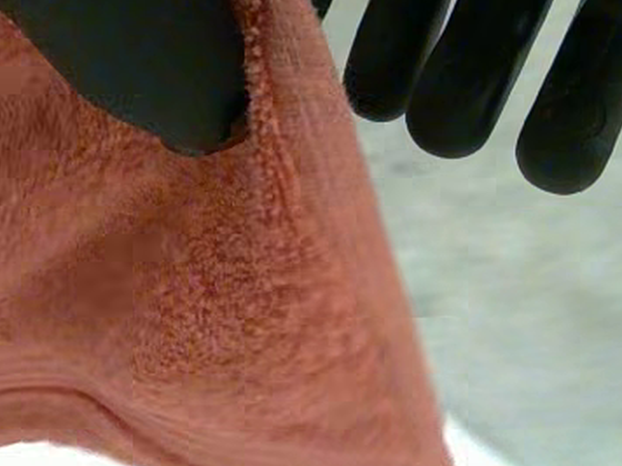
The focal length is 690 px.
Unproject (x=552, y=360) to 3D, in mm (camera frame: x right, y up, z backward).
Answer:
(202, -106, -573)

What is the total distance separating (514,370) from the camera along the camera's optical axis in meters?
0.589

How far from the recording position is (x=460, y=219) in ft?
1.939

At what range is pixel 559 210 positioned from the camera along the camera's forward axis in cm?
55.3

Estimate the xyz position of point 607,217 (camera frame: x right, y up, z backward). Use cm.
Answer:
(23.7, 1.2, -53.8)

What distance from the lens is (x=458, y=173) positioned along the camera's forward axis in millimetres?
586

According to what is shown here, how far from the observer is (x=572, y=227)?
551 millimetres

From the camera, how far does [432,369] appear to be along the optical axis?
62.1cm

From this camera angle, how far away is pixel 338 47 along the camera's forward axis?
2.036 ft

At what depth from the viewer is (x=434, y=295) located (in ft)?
2.002

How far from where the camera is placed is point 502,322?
1.927 ft

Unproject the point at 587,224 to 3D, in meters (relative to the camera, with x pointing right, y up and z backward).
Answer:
(0.224, 0.007, -0.545)

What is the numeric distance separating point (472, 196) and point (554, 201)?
6.8 cm
